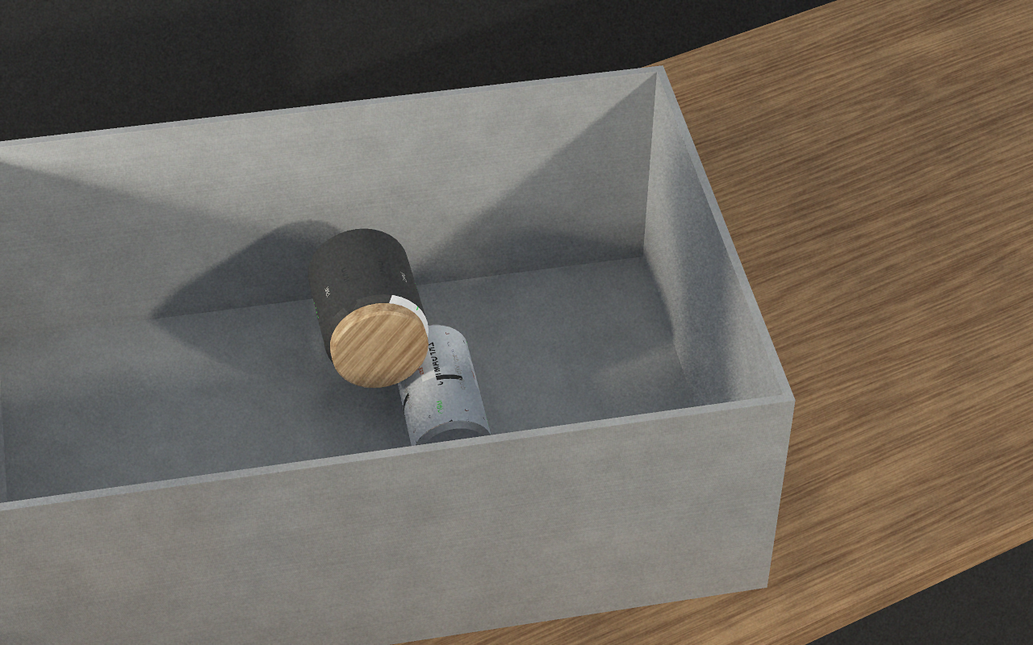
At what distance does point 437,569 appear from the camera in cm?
170.7

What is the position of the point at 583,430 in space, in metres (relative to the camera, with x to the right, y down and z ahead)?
(0.048, 0.079, 1.629)

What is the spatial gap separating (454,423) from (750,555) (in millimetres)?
264

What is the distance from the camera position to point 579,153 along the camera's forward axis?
1.97 m

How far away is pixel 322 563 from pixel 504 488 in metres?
0.15

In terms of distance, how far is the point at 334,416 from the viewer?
6.325 ft

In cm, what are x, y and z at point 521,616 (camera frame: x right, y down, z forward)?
(0.4, 23.1, 176.9)

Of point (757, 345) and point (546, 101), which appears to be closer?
point (757, 345)

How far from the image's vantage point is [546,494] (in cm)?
167.1

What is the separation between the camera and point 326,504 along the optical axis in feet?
5.34

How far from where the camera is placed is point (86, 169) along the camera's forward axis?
1.87m

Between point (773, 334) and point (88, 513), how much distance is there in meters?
0.69

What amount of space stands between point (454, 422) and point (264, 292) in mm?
271

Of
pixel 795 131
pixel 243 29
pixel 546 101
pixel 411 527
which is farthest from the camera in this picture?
pixel 243 29

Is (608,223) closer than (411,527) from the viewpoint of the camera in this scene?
No

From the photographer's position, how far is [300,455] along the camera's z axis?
6.218ft

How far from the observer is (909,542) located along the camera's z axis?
6.046ft
